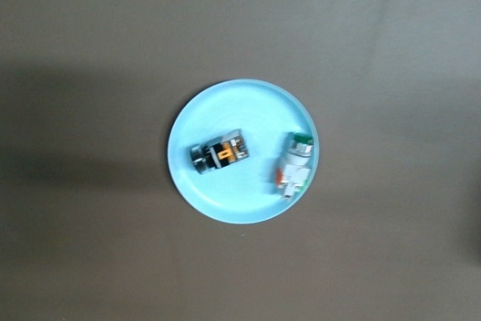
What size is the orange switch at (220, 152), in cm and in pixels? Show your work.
True size ≈ 6.7 cm
Endpoints: (192, 163), (244, 143)
Size in pixels = √((244 − 192)² + (163 − 143)²) = 56 px
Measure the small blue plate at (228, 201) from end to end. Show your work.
True size ≈ 18.8 cm
Endpoints: (167, 151), (319, 151)
Size in pixels = 319 − 167 = 152 px
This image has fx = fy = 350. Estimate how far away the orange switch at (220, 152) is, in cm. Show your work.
Distance = focal length × true size / size in pixels = 350 × 6.7 / 56 = 41.9 cm
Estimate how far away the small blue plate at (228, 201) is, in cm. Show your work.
Distance = focal length × true size / size in pixels = 350 × 18.8 / 152 = 43.3 cm
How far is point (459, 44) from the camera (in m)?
0.39
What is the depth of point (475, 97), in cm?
41.8
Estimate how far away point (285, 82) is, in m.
0.42
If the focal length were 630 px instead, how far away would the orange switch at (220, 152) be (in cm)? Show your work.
Distance = focal length × true size / size in pixels = 630 × 6.7 / 56 = 75.4 cm
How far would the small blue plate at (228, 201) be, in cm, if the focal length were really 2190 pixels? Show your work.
Distance = focal length × true size / size in pixels = 2190 × 18.8 / 152 = 270.9 cm
